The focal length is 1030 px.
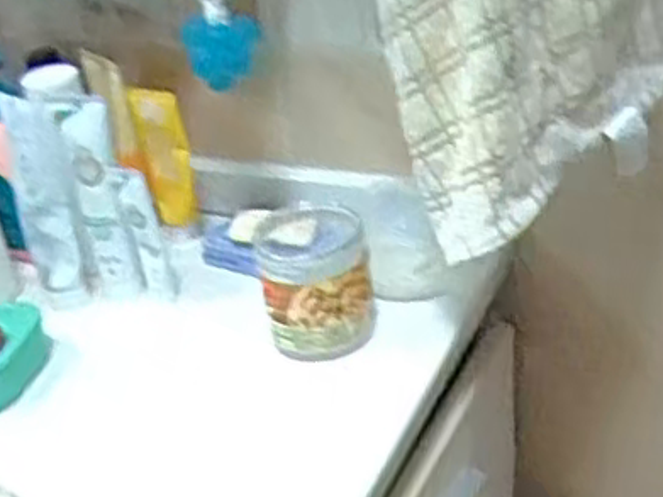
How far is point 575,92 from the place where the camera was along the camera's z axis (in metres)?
0.63

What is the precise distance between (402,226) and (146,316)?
0.736ft

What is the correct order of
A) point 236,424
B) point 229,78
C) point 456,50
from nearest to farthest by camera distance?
point 456,50 → point 229,78 → point 236,424

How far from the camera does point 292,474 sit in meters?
0.84

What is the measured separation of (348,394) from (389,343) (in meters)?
0.06

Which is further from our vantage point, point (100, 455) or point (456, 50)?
point (100, 455)

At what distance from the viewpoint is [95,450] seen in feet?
2.71

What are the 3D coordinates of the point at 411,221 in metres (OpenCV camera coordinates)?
(0.066, -0.023, 0.857)

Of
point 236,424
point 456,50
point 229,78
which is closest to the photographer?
point 456,50

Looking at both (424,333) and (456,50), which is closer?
(456,50)

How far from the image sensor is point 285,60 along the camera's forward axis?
2.895ft

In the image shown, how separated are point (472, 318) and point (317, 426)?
0.512 feet

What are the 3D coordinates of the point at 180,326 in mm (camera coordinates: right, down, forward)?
(-123, 64, 840)

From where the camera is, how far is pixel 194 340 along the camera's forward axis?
0.84m

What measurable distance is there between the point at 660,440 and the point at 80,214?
23.27 inches

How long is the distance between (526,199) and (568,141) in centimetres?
5.2

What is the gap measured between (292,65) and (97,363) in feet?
0.99

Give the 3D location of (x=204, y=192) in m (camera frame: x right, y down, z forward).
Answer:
(-0.118, -0.052, 0.952)

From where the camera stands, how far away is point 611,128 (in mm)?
652

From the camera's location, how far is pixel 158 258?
82.9 centimetres

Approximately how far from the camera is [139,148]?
0.90 m

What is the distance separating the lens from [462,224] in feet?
2.06

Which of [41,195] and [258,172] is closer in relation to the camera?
[41,195]
